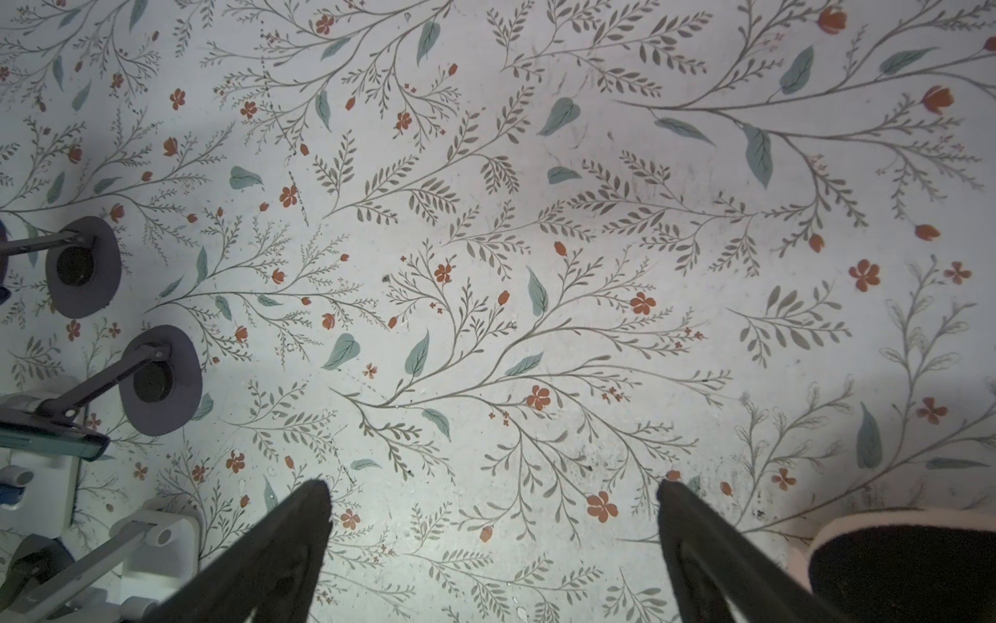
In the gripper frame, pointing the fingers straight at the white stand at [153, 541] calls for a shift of 249 mm left and 175 mm down.
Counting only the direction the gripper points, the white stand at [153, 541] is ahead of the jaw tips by 95 mm.
